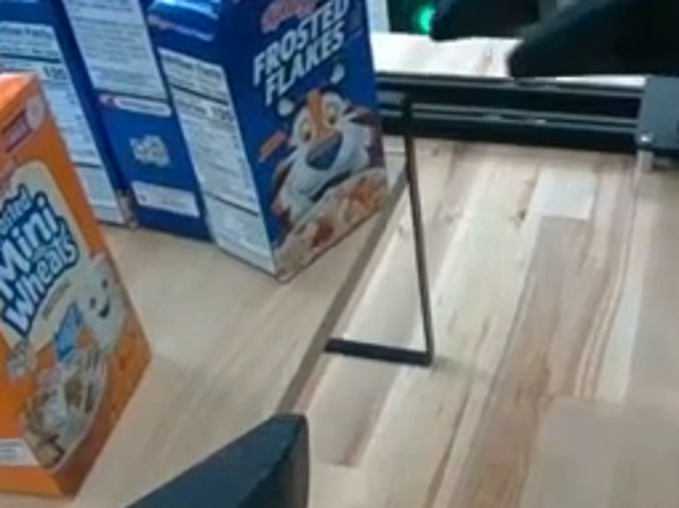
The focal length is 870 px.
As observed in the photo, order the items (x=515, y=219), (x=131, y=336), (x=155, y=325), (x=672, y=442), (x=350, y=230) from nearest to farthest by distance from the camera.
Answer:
(x=131, y=336)
(x=155, y=325)
(x=350, y=230)
(x=672, y=442)
(x=515, y=219)

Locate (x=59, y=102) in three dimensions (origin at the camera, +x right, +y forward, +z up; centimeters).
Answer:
(-11.4, 37.6, 6.2)

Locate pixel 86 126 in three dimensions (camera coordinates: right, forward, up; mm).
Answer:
(-104, 378, 53)

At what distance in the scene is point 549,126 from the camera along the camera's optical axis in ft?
2.236

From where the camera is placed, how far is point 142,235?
0.410 m

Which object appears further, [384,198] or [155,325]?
[384,198]

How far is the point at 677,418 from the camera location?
1.508 ft

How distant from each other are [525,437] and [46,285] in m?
0.285

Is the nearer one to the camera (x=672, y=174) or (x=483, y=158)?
(x=672, y=174)

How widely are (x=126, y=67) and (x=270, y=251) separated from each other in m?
0.090

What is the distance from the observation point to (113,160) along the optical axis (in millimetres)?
391

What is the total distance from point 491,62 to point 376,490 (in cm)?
47.7

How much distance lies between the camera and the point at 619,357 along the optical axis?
1.643ft

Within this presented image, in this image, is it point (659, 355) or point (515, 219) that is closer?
point (659, 355)

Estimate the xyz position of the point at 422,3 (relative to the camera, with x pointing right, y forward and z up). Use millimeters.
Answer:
(218, 2239, 638)

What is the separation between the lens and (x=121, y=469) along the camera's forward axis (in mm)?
302

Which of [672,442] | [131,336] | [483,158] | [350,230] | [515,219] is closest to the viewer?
[131,336]

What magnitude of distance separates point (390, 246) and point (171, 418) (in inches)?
12.63

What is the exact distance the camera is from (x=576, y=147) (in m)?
0.682

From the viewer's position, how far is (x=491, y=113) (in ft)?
2.330

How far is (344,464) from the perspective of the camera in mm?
473

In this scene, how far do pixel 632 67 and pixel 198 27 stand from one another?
0.569 ft

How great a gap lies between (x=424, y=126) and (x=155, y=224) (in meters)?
0.365
